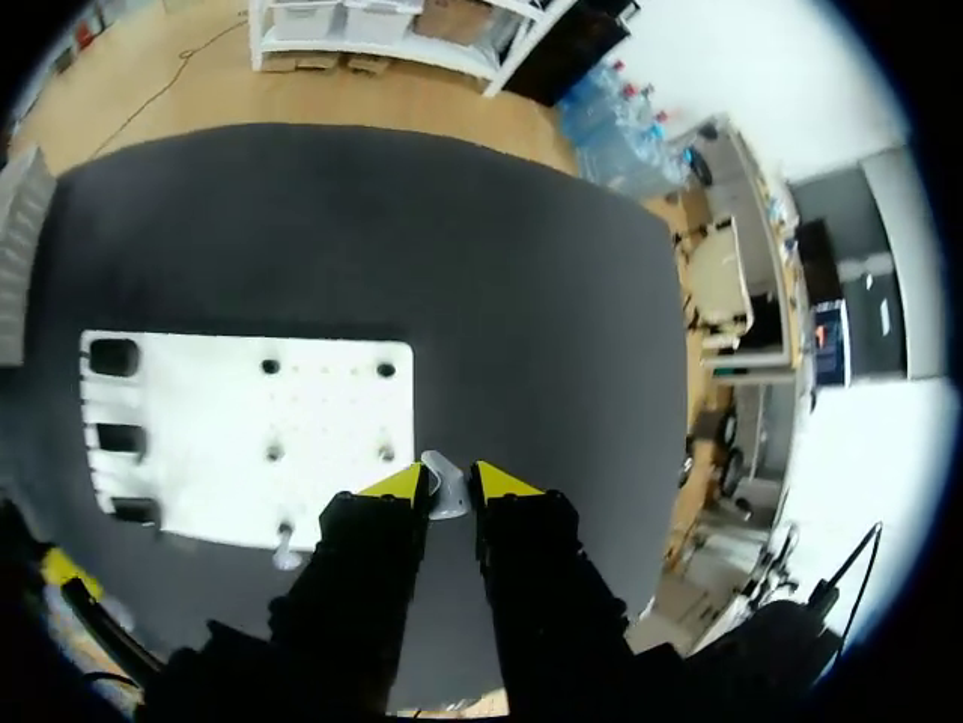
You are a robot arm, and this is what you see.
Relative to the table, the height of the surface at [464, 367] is 0.0 centimeters.
